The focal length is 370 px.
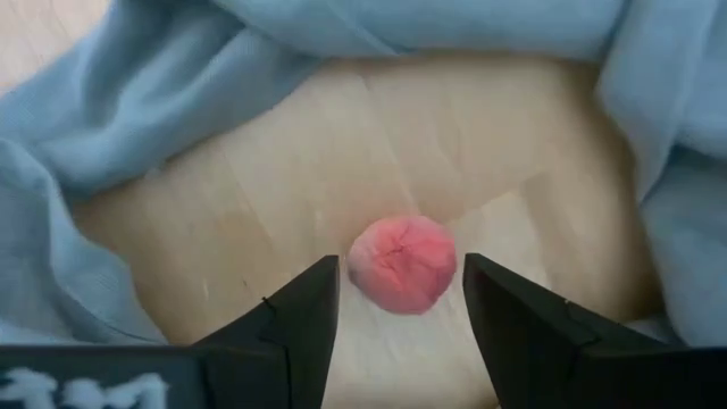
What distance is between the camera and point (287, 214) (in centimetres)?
11.4

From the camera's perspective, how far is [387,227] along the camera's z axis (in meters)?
0.102

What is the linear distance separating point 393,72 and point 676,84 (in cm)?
7.7

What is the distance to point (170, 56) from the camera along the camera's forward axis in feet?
0.277

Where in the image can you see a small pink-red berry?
[402,264]

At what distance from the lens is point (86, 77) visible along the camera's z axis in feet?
0.291

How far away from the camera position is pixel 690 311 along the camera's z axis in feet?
0.378

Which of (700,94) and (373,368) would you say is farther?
(373,368)

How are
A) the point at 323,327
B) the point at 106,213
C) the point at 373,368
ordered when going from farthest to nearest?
the point at 373,368, the point at 106,213, the point at 323,327

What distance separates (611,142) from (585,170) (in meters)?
0.014

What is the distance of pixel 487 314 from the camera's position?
0.088 metres

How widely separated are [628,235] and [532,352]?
0.311 feet

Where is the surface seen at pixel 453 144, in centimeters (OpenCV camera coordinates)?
(2.9, -2.0, 12.0)

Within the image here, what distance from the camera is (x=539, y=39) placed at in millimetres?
99

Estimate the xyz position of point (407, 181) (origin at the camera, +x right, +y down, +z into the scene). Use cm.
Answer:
(1.4, -0.8, 11.9)

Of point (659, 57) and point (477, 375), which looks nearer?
point (659, 57)

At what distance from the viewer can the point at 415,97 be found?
0.381 ft

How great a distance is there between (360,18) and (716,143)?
0.101 metres
